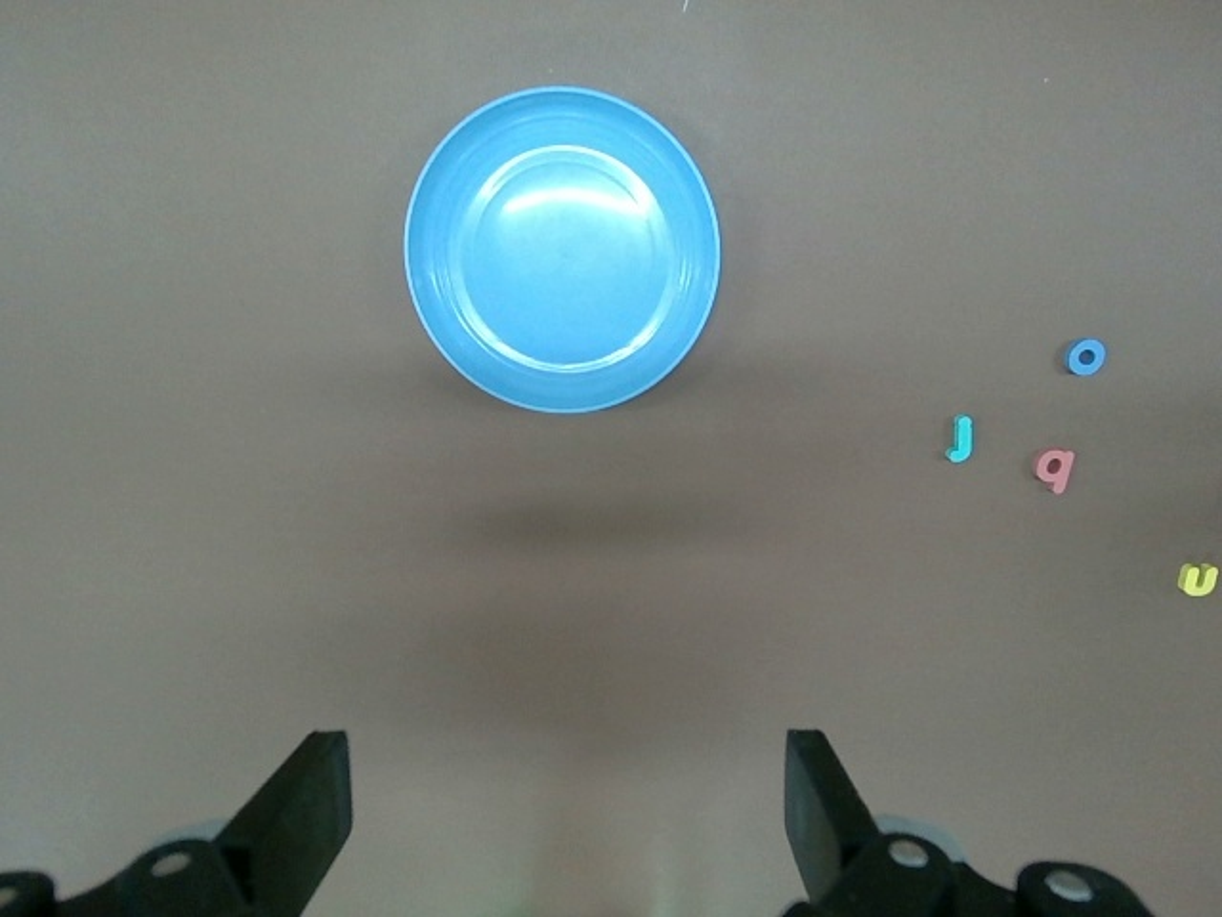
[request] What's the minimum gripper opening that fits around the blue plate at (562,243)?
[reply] Somewhere near 0.198 m.
